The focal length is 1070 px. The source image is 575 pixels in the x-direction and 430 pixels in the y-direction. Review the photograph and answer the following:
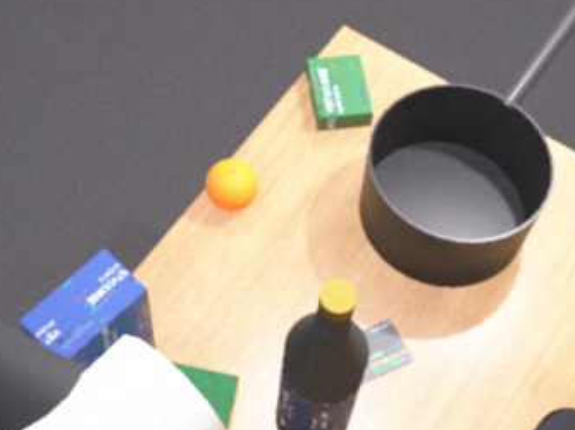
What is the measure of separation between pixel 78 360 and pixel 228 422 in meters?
0.178

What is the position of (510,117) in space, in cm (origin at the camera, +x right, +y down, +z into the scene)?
(25.0, -10.9, 120.2)

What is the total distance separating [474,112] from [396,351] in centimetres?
29.0

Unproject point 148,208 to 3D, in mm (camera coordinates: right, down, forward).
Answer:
(-282, -12, 2172)

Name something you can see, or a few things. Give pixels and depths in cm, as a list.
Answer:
- box (340, 92): 128.6 cm
- bottle (322, 372): 92.4 cm
- pot (460, 174): 126.8 cm

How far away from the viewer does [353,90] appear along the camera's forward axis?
1288 mm

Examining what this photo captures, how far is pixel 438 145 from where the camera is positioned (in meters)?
1.287

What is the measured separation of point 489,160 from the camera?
1.280 meters

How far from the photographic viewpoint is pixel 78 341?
963 millimetres

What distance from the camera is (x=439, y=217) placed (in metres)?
1.238

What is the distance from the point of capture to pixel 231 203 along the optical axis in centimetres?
119.7

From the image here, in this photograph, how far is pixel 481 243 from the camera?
110.3 centimetres

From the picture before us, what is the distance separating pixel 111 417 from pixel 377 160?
0.736 metres

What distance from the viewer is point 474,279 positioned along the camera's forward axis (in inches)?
46.76
